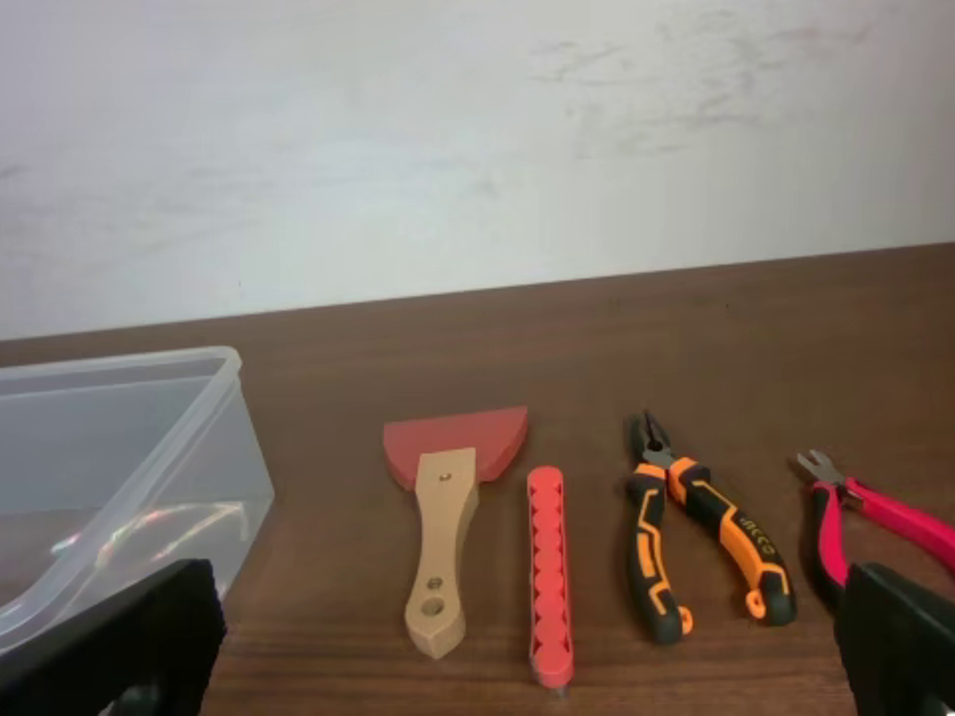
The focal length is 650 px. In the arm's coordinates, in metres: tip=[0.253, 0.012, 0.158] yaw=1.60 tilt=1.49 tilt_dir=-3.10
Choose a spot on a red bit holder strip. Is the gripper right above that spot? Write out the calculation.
Red bit holder strip: pixel (552, 655)
Spot straight below the gripper: below the image
Error right in the image ~ -0.008 m
Error up in the image ~ 0.101 m
Image right, in the arm's axes = (cos(yaw), sin(yaw)) = (cos(1.60), sin(1.60)) = (-0.029, 1.000)
Image up, in the arm's axes = (-sin(yaw), cos(yaw)) = (-1.000, -0.029)
Move = error right * image right + error up * image up = -0.008 * (-0.029, 1.000) + 0.101 * (-1.000, -0.029) = (-0.101, -0.011) m
New position = tip + move = (0.253, 0.012) + (-0.101, -0.011) = (0.152, 0.001) m
Distance to move = sqrt((-0.101)**2 + (-0.011)**2) = 0.102 m
Lined up (within 0.02 m)? 0.102 >= 0.02, so no
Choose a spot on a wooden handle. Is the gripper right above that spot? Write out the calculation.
Wooden handle: pixel (444, 470)
Spot straight below the gripper: below the image
Error right in the image ~ -0.066 m
Error up in the image ~ 0.227 m
Image right, in the arm's axes = (cos(yaw), sin(yaw)) = (cos(1.60), sin(1.60)) = (-0.029, 1.000)
Image up, in the arm's axes = (-sin(yaw), cos(yaw)) = (-1.000, -0.029)
Move = error right * image right + error up * image up = -0.066 * (-0.029, 1.000) + 0.227 * (-1.000, -0.029) = (-0.225, -0.073) m
New position = tip + move = (0.253, 0.012) + (-0.225, -0.073) = (0.028, -0.061) m
Distance to move = sqrt((-0.225)**2 + (-0.073)**2) = 0.237 m
Lined up (within 0.02 m)? 0.237 >= 0.02, so no
